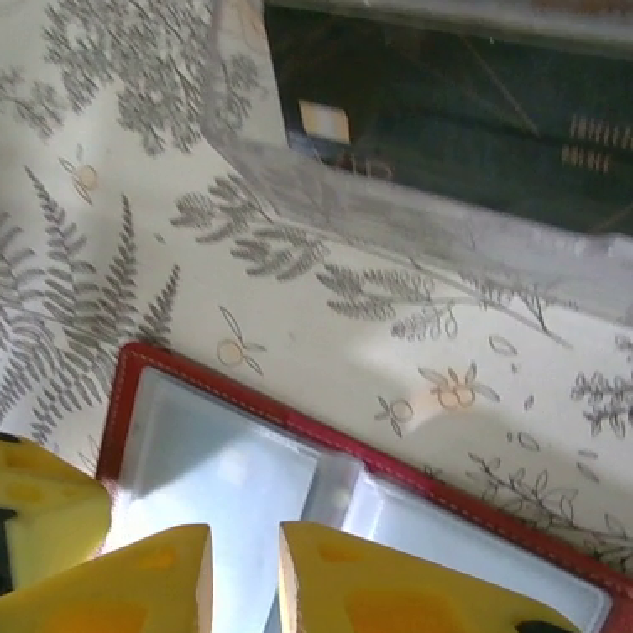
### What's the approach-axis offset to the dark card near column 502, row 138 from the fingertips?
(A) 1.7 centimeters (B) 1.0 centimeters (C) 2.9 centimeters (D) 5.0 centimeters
D

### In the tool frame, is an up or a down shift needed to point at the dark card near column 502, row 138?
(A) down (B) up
B

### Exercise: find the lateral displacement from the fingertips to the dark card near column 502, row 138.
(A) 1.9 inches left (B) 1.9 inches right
B

